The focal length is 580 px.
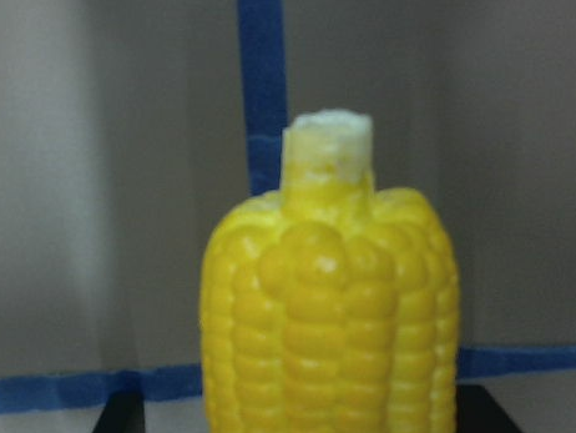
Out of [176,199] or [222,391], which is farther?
[176,199]

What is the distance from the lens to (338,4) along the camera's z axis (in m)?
0.14

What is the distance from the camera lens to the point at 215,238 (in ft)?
0.38

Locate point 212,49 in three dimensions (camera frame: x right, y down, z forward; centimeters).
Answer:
(-1.8, -3.9, 13.2)

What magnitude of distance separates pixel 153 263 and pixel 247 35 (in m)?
0.06

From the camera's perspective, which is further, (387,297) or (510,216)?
(510,216)

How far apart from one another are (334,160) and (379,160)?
1.47 inches

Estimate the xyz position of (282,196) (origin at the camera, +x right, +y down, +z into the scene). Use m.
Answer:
(-0.001, -0.004, 0.115)

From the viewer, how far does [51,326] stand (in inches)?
5.70

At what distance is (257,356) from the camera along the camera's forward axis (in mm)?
114

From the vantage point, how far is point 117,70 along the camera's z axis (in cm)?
13.0

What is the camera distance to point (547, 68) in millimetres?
141

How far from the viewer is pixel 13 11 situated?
124 millimetres

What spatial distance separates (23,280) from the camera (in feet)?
0.46

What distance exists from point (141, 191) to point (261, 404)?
0.06m

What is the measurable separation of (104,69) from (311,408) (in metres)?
0.09

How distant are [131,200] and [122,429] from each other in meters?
0.05

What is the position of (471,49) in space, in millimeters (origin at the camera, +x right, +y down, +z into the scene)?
(44, -40, 139)

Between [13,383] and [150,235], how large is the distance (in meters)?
0.05

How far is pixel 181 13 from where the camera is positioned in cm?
12.9
